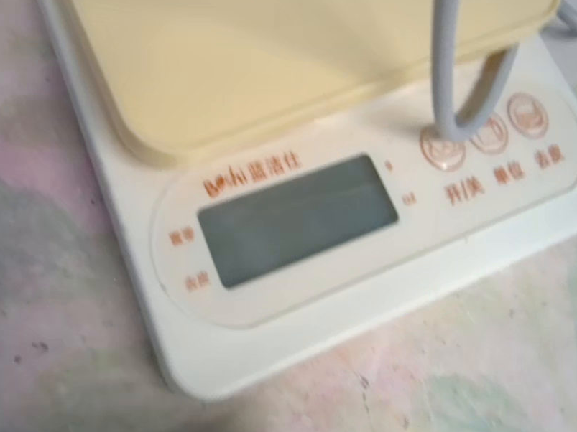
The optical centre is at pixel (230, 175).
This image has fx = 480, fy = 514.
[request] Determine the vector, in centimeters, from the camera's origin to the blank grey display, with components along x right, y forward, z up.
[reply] (2.0, 11.0, -0.1)
